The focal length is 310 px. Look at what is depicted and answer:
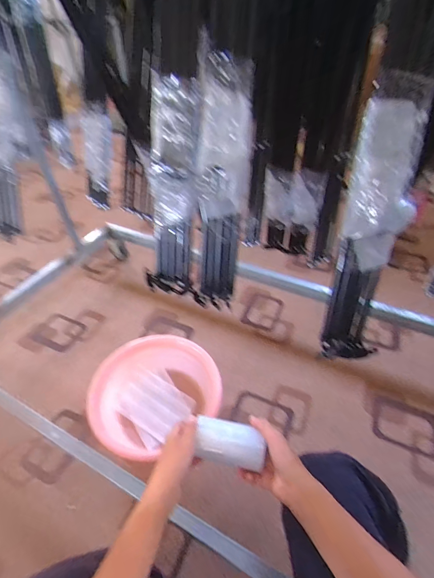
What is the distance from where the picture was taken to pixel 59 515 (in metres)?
0.732

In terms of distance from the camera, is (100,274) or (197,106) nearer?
(197,106)

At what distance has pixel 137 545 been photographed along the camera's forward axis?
1.024 ft

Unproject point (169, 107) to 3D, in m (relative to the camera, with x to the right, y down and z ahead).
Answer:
(-0.055, -0.211, 0.362)

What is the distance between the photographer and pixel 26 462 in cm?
82.7

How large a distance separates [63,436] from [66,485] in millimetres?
200

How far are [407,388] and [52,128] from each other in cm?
261.5

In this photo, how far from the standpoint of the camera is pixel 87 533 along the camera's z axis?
71.0 cm

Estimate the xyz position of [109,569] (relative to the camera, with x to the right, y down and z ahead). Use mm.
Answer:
(-106, 278, 293)

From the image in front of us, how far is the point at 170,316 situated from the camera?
1.180 meters

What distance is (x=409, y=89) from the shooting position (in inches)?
10.58

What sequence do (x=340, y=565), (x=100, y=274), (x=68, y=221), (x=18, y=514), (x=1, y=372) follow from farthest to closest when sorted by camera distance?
(x=100, y=274) > (x=68, y=221) > (x=1, y=372) > (x=18, y=514) > (x=340, y=565)

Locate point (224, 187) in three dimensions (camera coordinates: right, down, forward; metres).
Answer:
(0.008, -0.115, 0.353)

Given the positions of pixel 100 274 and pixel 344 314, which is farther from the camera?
pixel 100 274

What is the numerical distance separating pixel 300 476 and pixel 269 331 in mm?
739

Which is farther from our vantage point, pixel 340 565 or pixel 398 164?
pixel 340 565

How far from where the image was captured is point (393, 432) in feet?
2.823

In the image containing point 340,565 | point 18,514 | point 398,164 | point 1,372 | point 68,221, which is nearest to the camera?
point 398,164

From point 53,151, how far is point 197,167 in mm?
2386

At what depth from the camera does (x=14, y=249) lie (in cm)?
141.2

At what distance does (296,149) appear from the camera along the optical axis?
0.525 m

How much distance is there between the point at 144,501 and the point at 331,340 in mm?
279

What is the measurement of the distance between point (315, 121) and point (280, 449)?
49.8cm
